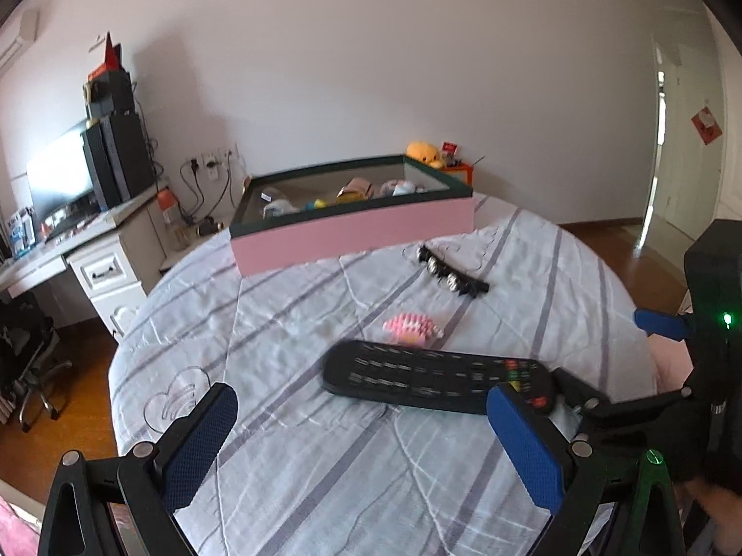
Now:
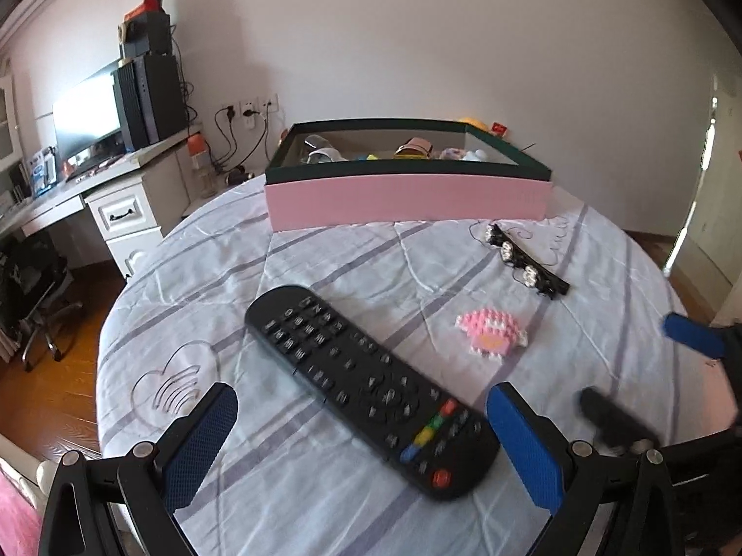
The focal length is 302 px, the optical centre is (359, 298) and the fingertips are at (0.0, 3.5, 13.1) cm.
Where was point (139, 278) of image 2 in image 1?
[136, 326]
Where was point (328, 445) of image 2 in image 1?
[292, 424]
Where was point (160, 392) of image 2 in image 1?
[166, 407]
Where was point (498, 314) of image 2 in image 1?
[414, 316]
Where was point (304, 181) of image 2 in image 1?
[262, 233]
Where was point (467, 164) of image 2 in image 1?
[397, 198]
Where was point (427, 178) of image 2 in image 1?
[363, 215]
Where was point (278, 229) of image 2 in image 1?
[245, 274]
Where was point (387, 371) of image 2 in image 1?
[333, 368]
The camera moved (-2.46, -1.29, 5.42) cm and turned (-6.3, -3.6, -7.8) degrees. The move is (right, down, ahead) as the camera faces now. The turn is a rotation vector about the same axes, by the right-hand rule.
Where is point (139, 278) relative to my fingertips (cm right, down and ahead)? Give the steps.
Match in image 1: (136, 326)
Lens distortion: too large to triangulate
Depth by eye ≈ 21.8 cm
Right of the camera ≈ -19.8 cm
Down from the camera ≈ -1.8 cm
Offset = (right, down, depth) - fingertips = (-19.8, -1.8, 21.8) - (0.0, 3.5, 13.1) = (-19.8, -5.3, 8.7) cm
Is that point where the fingertips would close? no
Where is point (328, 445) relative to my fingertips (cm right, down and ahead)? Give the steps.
Match in image 1: (292, 424)
Lens distortion: small
Without the rotation = (292, 424) rotated by (6.3, 3.6, 7.8) degrees = (300, 377)
Parallax in y = 377 - 445 = -68 px
Pixels from centre = 377 - 298 = 79 px
Depth = (focal length × move down - pixels from centre × move ahead) / parallax = (302 × (-1.29) - 79 × 5.42) / (-68) = (-389.58 - 428.18) / (-68) = -817.76 / (-68) = 12.0 cm
Right of the camera ≈ -1.4 cm
Down from the camera ≈ 6.4 cm
Offset = (right, down, depth) - fingertips = (-1.4, 6.4, 12.0) - (0.0, 3.5, 13.1) = (-1.4, 2.9, -1.1) cm
Is that point where the fingertips would close? no
